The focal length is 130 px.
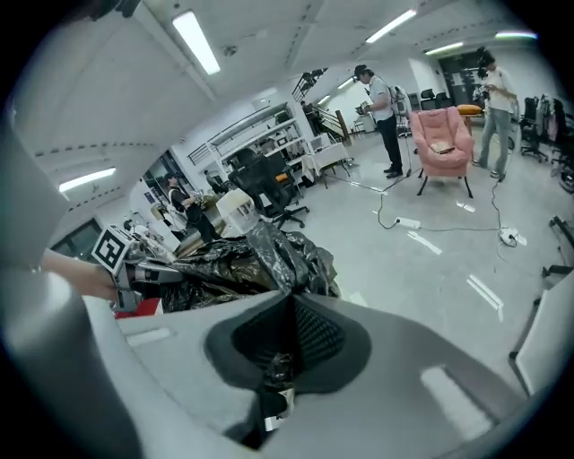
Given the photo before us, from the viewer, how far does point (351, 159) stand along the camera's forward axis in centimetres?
308.1

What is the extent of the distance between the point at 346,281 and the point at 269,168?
1260 mm

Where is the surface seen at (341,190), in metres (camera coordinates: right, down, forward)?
(0.835, -0.592, 2.096)

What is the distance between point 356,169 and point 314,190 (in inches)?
39.13

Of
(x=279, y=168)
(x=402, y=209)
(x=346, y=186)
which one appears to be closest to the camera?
(x=402, y=209)

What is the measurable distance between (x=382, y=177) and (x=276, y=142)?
2243mm

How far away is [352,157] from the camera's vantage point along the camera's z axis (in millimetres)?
3271

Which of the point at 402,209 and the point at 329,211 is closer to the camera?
the point at 402,209

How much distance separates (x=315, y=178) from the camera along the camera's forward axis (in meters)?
3.09

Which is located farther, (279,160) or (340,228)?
(279,160)

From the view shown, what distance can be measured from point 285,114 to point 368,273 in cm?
327.0

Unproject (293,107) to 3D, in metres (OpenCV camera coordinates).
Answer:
(0.082, -2.688, 2.462)

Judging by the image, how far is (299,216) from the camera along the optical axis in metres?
2.05

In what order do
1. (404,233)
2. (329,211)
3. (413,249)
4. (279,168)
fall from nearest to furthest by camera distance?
(413,249), (404,233), (329,211), (279,168)

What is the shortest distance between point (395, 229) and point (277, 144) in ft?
9.13

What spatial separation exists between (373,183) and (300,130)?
7.001ft

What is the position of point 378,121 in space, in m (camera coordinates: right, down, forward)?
(1.183, -1.418, 1.359)

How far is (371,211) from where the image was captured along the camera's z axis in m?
1.38

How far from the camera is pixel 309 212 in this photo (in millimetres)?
2009

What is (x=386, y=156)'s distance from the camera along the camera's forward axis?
2.41 metres

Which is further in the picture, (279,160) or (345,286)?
(279,160)

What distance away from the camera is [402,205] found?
119.6cm

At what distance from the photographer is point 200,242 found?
324.9cm
